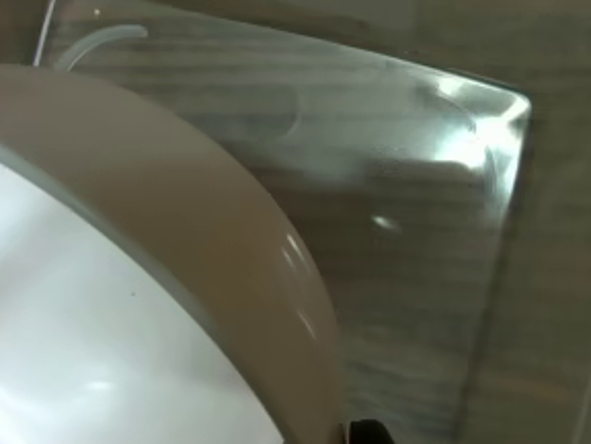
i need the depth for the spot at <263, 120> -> 20.9 cm
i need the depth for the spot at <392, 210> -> 20.3 cm
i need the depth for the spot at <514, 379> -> 19.8 cm
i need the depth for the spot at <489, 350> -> 19.9 cm
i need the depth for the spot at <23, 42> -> 22.1 cm
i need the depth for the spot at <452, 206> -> 20.0 cm
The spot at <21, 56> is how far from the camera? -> 22.1 cm
